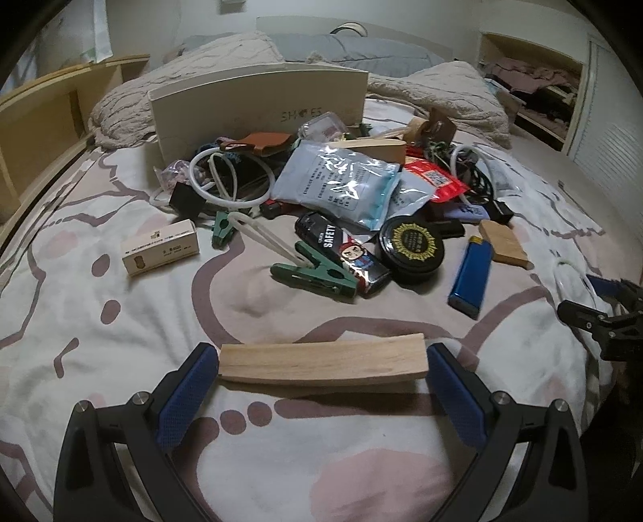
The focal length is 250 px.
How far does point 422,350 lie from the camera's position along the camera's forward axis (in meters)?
0.094

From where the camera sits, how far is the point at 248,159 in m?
0.224

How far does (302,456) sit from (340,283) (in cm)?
9.3

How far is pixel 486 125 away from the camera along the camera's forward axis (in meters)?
0.449

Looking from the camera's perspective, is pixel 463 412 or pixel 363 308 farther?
pixel 363 308

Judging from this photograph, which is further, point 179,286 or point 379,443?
point 179,286

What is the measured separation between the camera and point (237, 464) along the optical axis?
0.239ft

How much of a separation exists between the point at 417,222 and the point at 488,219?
0.372 ft

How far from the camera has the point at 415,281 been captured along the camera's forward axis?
0.155 m

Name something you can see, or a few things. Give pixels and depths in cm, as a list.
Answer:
- blue lighter (470, 277): 14.8 cm
- red packet (434, 177): 20.7 cm
- long wooden block (322, 359): 10.0 cm
- bed (121, 321): 11.4 cm
- cream shoe box (257, 105): 23.1 cm
- small cream carton (161, 247): 13.6 cm

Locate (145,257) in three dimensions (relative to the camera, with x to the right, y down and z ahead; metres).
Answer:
(-0.113, -0.012, 0.132)

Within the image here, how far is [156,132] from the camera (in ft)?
0.609

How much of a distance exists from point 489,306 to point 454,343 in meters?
0.048

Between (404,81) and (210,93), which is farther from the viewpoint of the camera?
(404,81)

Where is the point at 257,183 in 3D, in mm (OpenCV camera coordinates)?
(-62, -93, 233)

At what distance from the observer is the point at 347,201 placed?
7.14 inches

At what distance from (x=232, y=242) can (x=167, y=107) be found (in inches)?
6.78

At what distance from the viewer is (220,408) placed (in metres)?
0.091
